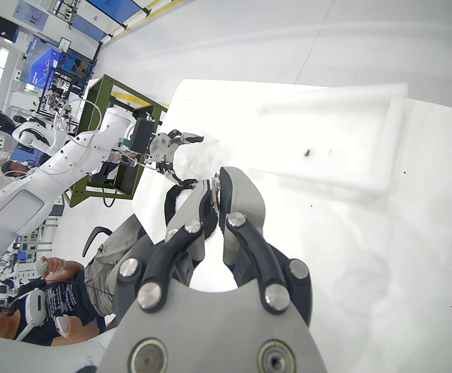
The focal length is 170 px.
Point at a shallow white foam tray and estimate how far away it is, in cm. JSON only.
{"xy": [349, 128], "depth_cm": 27.2}
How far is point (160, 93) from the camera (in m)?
2.19
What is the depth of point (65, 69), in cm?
484.2
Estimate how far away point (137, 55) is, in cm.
306.7
